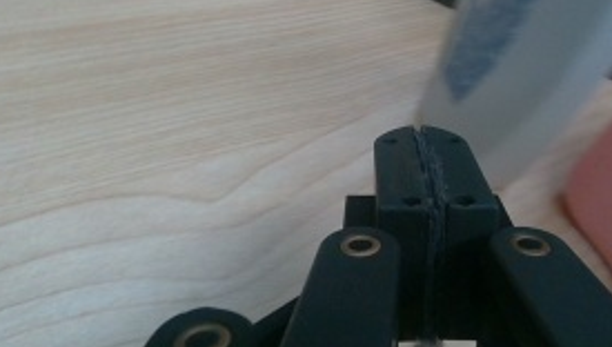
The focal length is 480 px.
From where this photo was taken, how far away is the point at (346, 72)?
It's 185 mm away.
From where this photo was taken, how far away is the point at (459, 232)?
It's 79 mm away.
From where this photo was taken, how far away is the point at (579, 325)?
It's 54 mm away.
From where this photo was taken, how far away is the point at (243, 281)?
It's 140 mm away.
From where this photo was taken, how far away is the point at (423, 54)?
It's 193 mm away.
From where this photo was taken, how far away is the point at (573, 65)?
It's 99 mm away.
